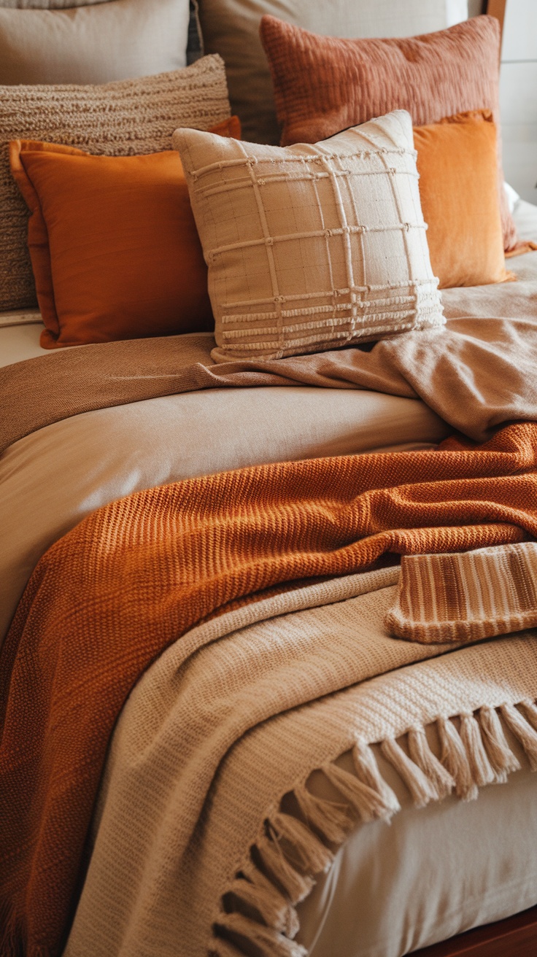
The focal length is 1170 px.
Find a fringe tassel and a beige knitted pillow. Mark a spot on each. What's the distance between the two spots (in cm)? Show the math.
Fringe tassel: at (374, 778), depth ≈ 149.7 cm
Beige knitted pillow: at (312, 239), depth ≈ 228.9 cm
Difference in the image plane ≈ 85.5 cm
Depth difference = 228.9 - 149.7 = 79.2 cm
Straight-line distance = sqrt(difference in the image plane^2 + depth difference^2) = sqrt(85.5^2 + 79.2^2) = 116.5 cm
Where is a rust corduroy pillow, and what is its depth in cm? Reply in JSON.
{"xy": [385, 82], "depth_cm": 282.4}
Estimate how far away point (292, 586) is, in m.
1.77
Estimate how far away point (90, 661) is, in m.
1.73
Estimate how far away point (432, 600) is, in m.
1.69
